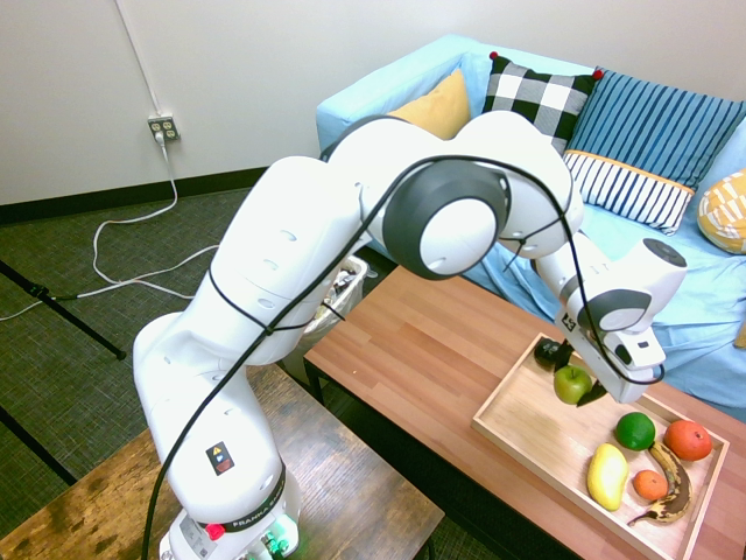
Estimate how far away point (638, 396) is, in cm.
75.1
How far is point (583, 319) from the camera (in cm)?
66.8
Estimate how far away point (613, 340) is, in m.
0.74
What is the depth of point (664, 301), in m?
0.69
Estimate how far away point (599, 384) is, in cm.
80.9
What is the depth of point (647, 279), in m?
0.66
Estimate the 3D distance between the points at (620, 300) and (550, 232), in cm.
22.4
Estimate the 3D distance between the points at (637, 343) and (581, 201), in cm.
34.4
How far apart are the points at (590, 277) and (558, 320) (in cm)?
24.2
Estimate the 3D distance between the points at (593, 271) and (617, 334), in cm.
13.6
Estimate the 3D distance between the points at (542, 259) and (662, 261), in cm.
16.1
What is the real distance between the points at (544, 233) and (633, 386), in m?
0.39
